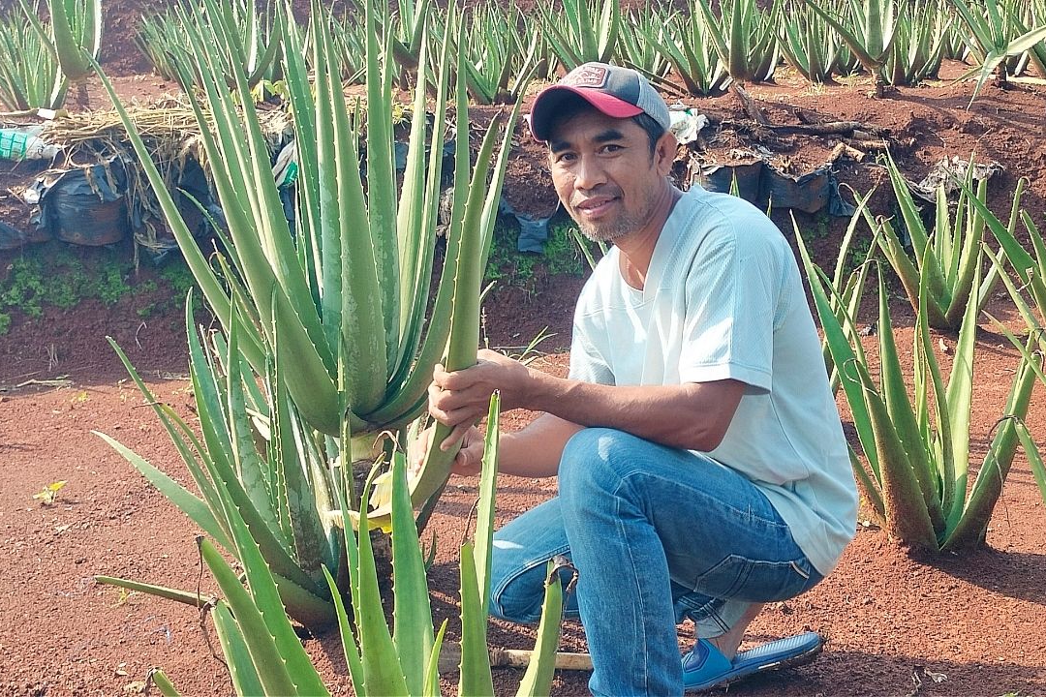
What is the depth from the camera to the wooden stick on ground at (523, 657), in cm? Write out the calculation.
Edge pixels: (439, 657), (590, 657)
Real size across the view ≈ 27.9 cm
Size in the image = 590 − 439 = 151 px
Focal length ≈ 1100 px
Distance from the camera = focal length × real size / size in the image = 1100 × 27.9 / 151 = 203.2 cm
